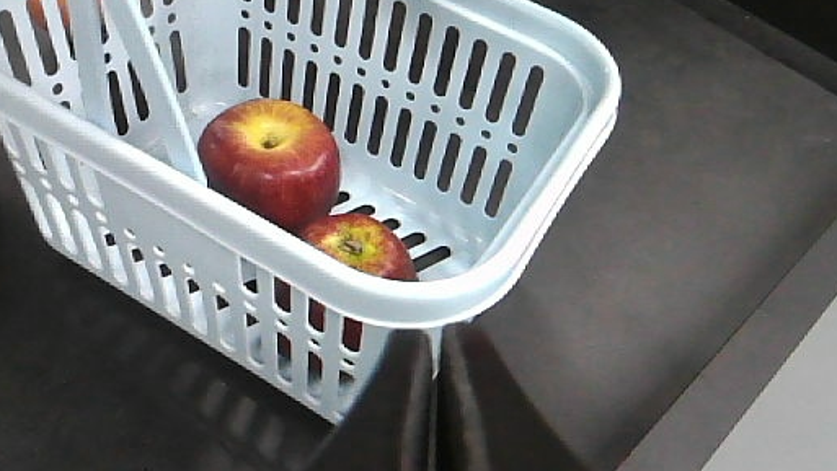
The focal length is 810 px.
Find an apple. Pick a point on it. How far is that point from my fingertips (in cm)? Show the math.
Where the fingertips would meet: at (435, 376), depth ≈ 12.0 cm
Apple: at (268, 152), depth ≈ 40.9 cm
Ahead = object depth − fingertip depth = 40.9 − 12.0 = 28.9 cm
Right of the fingertips ≈ -8.4 cm
Down from the fingertips ≈ -4.1 cm
Total distance = √(ahead² + right² + down²) = √(28.9² + (-8.4)² + (-4.1)²) = 30.4 cm
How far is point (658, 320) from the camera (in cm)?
47.0
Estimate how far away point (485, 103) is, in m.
0.423
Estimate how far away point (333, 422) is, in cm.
38.1
